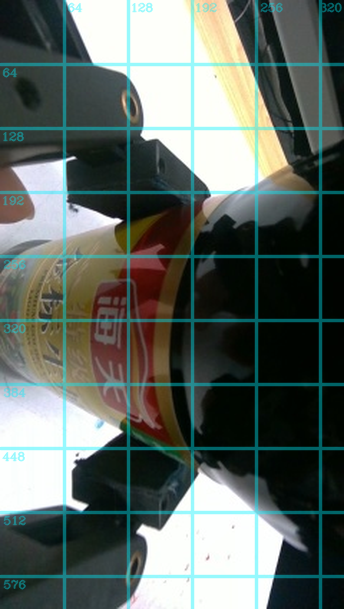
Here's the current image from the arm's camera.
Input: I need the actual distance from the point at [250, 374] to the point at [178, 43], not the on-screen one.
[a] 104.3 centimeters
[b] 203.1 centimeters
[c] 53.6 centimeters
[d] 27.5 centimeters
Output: d
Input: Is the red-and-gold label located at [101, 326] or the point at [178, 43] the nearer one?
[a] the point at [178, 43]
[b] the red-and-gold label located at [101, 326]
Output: b
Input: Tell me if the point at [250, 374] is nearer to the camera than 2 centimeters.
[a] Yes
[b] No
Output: b
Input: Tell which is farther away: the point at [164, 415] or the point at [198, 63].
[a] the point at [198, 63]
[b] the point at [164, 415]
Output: a
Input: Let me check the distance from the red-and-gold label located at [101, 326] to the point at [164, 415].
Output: 2.5 centimeters
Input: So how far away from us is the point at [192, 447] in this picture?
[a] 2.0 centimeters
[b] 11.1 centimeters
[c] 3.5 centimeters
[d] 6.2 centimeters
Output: d
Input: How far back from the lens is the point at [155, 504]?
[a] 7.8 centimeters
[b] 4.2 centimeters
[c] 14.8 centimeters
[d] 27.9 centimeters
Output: a
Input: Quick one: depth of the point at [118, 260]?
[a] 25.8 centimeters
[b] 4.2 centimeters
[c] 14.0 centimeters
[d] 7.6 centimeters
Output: d
